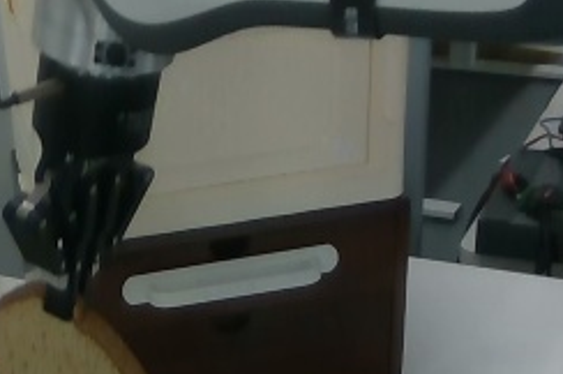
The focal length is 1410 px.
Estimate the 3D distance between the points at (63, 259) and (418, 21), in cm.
32.4
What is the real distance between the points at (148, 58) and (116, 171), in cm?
9.5
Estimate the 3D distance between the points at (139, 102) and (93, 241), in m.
0.112
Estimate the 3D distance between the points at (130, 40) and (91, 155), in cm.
14.1
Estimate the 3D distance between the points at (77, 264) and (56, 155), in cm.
8.5
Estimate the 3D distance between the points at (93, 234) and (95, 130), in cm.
9.5
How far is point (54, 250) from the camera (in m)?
0.881
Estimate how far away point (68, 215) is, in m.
0.881
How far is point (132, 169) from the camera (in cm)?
92.9
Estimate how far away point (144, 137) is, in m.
0.859
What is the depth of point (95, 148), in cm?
84.4
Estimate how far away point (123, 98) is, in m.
0.830
